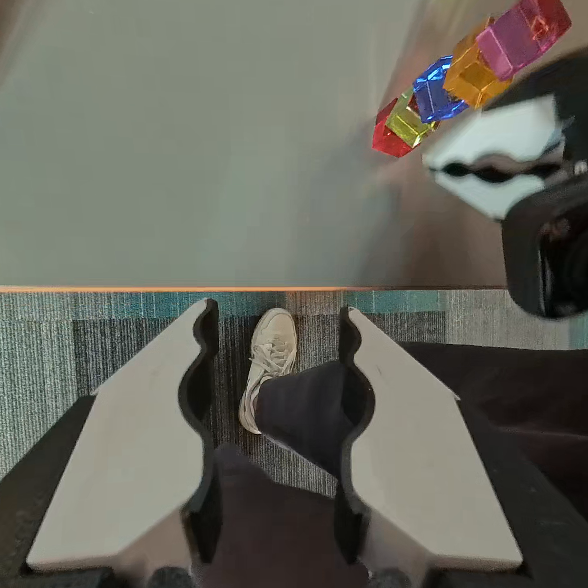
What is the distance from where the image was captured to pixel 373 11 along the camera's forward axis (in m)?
0.325

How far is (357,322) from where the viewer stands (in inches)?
4.84

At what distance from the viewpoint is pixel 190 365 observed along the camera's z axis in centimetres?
10.0

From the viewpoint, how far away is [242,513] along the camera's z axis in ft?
1.289

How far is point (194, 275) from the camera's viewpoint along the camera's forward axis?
266 mm

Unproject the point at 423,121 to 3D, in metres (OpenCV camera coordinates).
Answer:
(0.077, -0.099, 0.274)

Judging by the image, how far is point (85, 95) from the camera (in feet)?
0.836

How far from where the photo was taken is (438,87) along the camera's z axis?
0.258 metres

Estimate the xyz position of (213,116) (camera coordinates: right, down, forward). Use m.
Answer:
(-0.050, -0.105, 0.280)

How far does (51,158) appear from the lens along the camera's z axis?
24.5cm

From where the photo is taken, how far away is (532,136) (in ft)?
0.719
